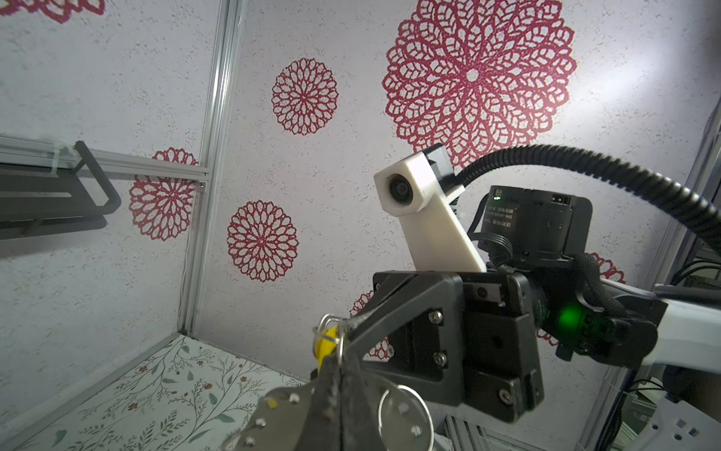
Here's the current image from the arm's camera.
How much distance lies between the surface at (188, 66) and the surface at (460, 163), point to point?
A. 0.634 m
B. 0.964 m
C. 1.464 m
Answer: A. 0.634 m
For this image, is the camera closer to the surface at (420, 134) or not, when compared with the surface at (494, 382)?
A. Yes
B. No
Answer: B. No
How much distance separates the camera from the surface at (501, 348)?
A. 0.135 m
B. 0.296 m
C. 0.649 m
D. 0.062 m
Answer: A. 0.135 m
Can you measure the surface at (180, 197) to the surface at (501, 348)?
A. 0.366 m
B. 0.695 m
C. 1.319 m
Answer: B. 0.695 m
Please tell me the depth of the surface at (180, 197) as seen from the camera.
A. 0.625 m
B. 1.260 m
Answer: A. 0.625 m
